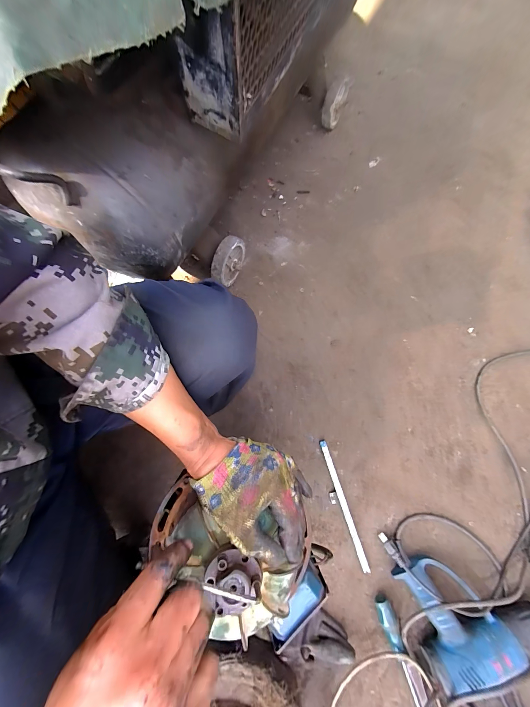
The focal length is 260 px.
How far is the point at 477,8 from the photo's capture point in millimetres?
723

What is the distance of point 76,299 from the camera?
0.226m

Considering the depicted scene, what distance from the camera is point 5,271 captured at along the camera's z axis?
0.180 m

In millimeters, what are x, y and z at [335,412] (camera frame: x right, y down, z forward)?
(159, 129, 595)

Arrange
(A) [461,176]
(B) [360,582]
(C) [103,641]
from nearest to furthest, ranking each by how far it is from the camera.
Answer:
(C) [103,641]
(B) [360,582]
(A) [461,176]

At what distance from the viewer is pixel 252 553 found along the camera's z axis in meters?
0.261

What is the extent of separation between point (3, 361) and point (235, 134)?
39.3 centimetres

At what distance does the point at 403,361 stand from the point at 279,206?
527 mm

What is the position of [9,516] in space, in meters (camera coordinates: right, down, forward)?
(-0.222, 0.139, 0.233)

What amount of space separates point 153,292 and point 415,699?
0.810 meters

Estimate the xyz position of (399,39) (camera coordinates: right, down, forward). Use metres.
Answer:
(0.390, -0.921, 0.726)

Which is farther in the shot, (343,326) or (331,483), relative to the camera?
(343,326)

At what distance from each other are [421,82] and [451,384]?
88.3cm

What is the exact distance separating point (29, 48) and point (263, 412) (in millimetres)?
573

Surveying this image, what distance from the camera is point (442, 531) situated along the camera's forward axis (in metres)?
0.543

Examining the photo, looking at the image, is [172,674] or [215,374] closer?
[172,674]

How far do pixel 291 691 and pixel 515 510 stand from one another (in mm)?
534

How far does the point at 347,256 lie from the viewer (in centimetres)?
65.7

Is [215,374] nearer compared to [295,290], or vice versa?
[215,374]

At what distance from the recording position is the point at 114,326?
9.43 inches

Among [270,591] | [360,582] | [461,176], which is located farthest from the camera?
[461,176]

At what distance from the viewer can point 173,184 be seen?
37.7 cm

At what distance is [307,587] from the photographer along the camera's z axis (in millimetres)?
362
